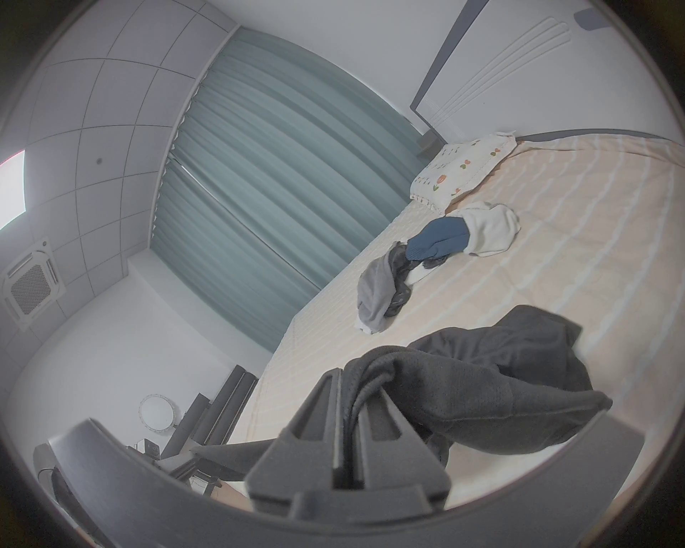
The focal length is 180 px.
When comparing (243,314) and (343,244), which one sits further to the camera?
(243,314)

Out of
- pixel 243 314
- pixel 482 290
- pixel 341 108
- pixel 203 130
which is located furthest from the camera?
pixel 243 314

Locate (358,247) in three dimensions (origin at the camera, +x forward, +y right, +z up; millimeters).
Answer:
(1704, 154, 259)

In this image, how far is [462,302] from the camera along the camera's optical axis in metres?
0.337

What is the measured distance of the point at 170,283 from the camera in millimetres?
2216

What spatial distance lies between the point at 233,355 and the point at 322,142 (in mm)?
2873

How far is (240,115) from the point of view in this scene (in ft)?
4.127

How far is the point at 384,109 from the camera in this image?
1.143 metres

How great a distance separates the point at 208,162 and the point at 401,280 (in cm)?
221.3

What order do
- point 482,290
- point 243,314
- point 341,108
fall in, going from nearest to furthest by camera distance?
point 482,290
point 341,108
point 243,314

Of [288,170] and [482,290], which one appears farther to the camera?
[288,170]

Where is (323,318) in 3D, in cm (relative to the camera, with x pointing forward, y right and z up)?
(102.5, -10.1, -24.2)

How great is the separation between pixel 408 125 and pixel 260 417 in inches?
84.01

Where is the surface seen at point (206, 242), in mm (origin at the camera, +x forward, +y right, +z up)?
(1956, -1666, 397)

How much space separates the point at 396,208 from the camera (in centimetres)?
149.4

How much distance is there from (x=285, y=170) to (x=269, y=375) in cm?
163.8

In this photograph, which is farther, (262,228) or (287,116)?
(262,228)

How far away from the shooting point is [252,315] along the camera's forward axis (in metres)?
2.361

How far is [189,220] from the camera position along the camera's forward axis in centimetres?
185.2

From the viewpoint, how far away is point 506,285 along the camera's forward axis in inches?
10.45

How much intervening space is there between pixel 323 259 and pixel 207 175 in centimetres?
157.2

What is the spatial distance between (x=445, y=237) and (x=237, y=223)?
198.7 centimetres

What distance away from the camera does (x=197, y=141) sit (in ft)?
4.582
